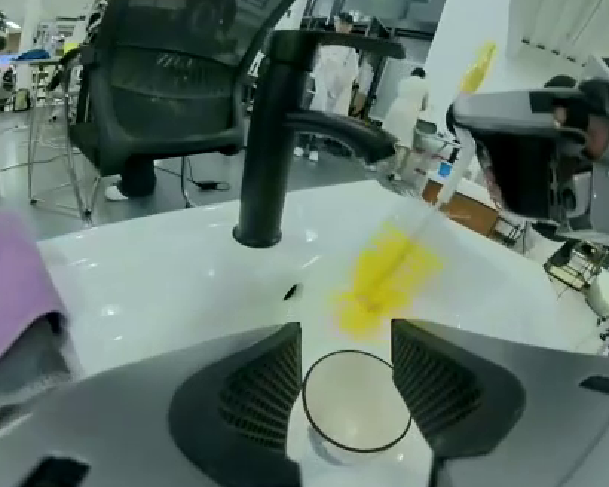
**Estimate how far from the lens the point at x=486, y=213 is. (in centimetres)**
83.3 cm

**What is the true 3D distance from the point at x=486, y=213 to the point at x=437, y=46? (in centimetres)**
298.7 cm

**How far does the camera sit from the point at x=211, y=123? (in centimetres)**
62.4 cm

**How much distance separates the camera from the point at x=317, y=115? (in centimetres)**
15.0 cm

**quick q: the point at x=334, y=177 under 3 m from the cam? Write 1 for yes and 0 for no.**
1

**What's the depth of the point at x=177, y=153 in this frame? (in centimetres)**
57.9 cm

